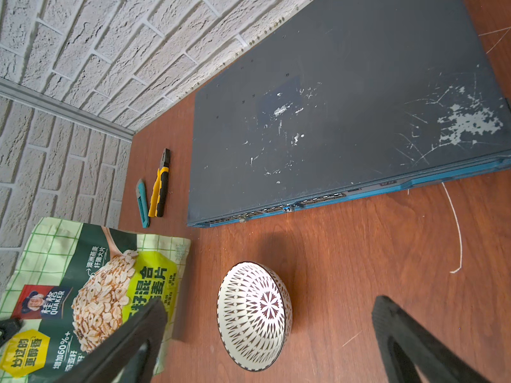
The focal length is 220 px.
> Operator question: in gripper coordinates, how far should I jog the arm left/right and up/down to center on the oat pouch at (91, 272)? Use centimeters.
left 26.4 centimeters, down 15.5 centimeters
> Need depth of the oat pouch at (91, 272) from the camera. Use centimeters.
31.4 centimeters
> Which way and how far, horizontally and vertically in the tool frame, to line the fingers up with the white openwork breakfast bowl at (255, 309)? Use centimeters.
left 2.5 centimeters, down 19.8 centimeters
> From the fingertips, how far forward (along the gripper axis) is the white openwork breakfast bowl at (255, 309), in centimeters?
14.4 centimeters
